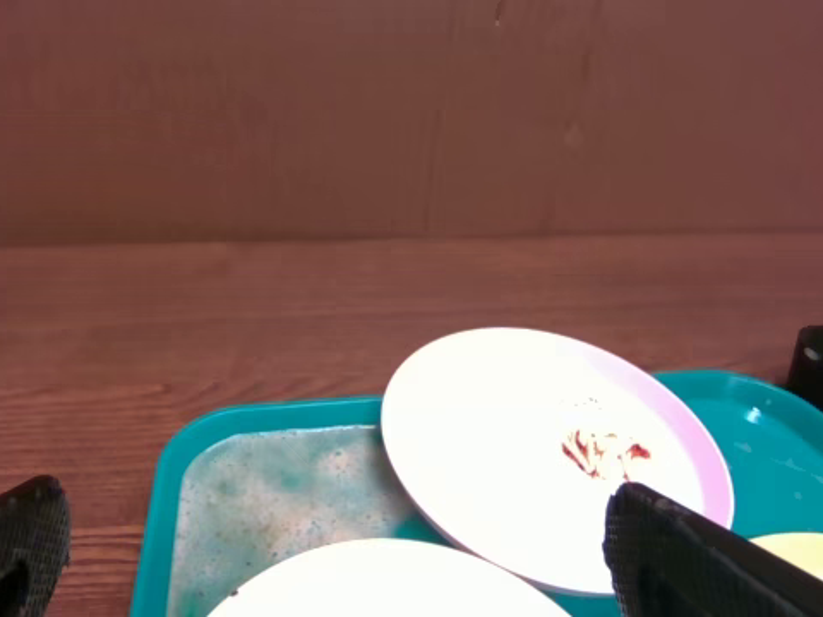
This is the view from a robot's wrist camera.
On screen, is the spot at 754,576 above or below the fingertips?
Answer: below
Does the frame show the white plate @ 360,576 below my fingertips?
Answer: yes
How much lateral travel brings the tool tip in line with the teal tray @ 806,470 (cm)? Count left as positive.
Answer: -28.0
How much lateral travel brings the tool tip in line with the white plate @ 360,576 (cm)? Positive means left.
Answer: -0.9
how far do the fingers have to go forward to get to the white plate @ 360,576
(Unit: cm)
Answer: 7.4
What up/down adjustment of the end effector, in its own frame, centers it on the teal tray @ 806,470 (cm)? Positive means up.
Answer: -15.9
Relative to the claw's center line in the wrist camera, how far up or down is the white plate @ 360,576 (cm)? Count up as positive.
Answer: -11.1
